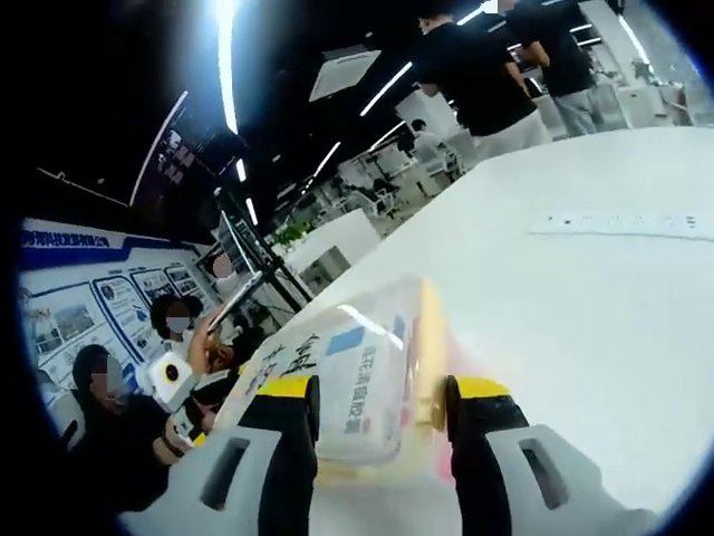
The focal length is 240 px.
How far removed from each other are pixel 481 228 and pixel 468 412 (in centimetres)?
38.7

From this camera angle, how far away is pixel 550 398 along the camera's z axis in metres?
0.120

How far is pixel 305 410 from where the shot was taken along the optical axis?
0.243 ft

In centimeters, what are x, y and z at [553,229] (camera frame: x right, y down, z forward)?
(24.9, -6.0, 26.5)

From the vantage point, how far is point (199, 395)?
9.07 inches

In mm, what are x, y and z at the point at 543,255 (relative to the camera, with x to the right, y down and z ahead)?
(206, -21, 243)

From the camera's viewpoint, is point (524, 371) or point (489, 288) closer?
point (524, 371)

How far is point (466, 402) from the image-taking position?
7.7cm

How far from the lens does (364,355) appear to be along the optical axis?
0.144m

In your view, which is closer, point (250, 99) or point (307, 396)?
point (307, 396)

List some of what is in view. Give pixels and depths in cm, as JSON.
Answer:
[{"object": "box", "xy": [357, 380], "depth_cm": 12.9}]

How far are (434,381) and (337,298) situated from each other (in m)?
0.432

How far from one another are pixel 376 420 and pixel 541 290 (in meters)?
0.210

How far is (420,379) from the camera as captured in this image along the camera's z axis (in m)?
0.107

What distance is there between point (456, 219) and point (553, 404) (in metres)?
0.453

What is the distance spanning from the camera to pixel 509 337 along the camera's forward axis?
0.627ft

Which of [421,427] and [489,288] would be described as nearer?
[421,427]

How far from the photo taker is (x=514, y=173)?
1.761 feet
